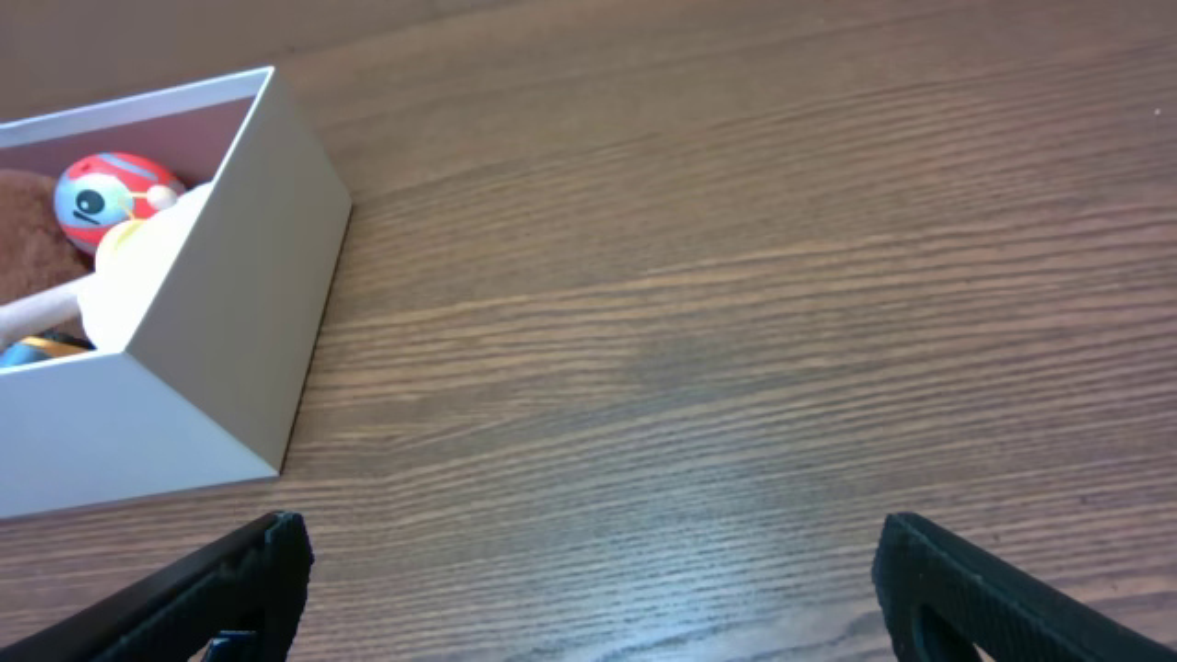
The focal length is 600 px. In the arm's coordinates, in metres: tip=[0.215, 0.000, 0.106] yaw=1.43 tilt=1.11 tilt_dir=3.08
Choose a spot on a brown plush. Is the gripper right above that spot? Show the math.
Brown plush: pixel (43, 263)
Going straight down, the gripper lands: below the picture
Offset right in the picture ≈ -0.279 m
Offset up in the picture ≈ 0.171 m
Picture right, in the arm's axes = (cos(yaw), sin(yaw)) = (cos(1.43), sin(1.43)) = (0.140, 0.990)
Picture up, in the arm's axes = (-sin(yaw), cos(yaw)) = (-0.990, 0.140)
Move = offset right × picture right + offset up × picture up = -0.279 × (0.140, 0.990) + 0.171 × (-0.990, 0.140) = (-0.208, -0.252) m
Target = tip + move = (0.215, 0.000) + (-0.208, -0.252) = (0.007, -0.252) m
Distance to move = √((-0.208)² + (-0.252)²) = 0.327 m
Lined up (within 0.02 m)? 0.327 ≥ 0.02, so no
